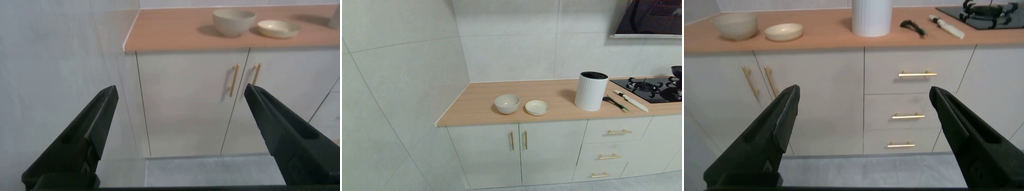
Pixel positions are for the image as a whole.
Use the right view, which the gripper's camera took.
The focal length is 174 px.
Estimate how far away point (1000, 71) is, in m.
0.633
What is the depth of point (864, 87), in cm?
66.9
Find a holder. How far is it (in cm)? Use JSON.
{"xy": [871, 17], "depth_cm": 53.4}
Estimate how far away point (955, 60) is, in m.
0.600
